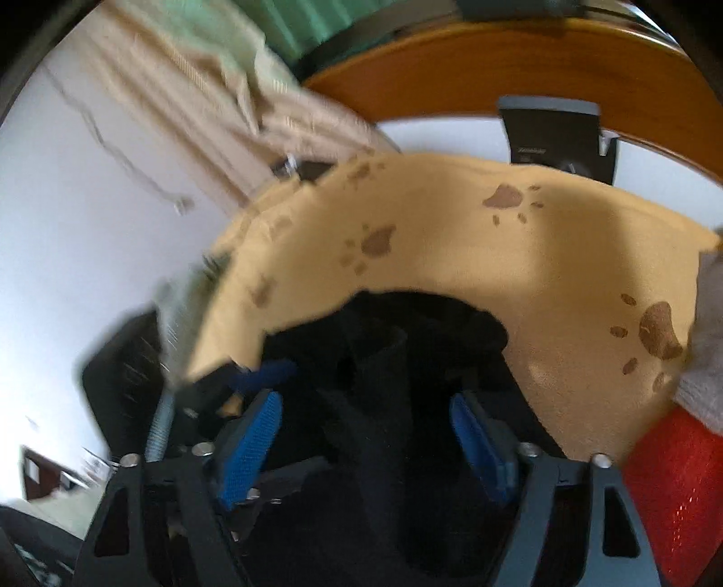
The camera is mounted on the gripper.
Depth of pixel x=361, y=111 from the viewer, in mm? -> 318
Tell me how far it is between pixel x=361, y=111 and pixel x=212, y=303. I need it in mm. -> 376
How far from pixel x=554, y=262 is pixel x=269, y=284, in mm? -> 308
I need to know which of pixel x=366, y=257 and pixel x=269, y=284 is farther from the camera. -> pixel x=269, y=284
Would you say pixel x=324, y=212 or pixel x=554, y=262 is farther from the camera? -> pixel x=324, y=212
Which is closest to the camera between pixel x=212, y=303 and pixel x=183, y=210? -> pixel x=212, y=303
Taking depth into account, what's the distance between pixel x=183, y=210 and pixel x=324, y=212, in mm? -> 921
